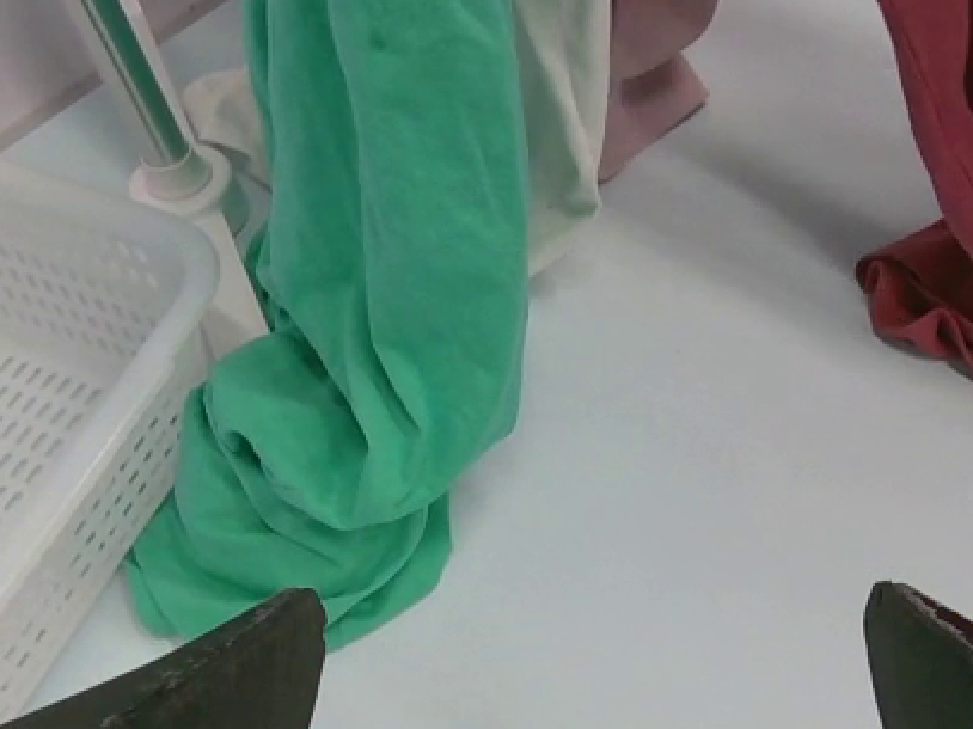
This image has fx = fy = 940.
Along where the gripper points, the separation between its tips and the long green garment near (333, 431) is 18 centimetres.
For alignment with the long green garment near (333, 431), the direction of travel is left.
